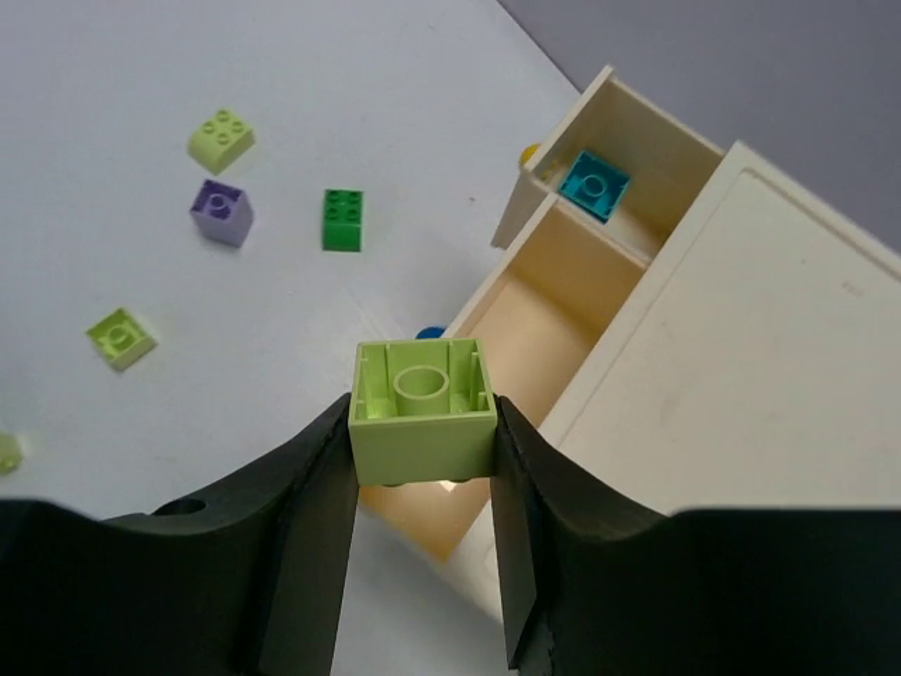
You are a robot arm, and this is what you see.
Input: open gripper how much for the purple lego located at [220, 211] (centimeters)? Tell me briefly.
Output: Around 4.6 cm, I'd say.
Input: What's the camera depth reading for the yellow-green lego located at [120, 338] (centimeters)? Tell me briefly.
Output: Somewhere near 40.9 cm.
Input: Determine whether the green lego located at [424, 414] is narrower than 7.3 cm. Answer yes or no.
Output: Yes
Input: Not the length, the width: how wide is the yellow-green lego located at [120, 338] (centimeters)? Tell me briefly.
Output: 3.2 cm, roughly.
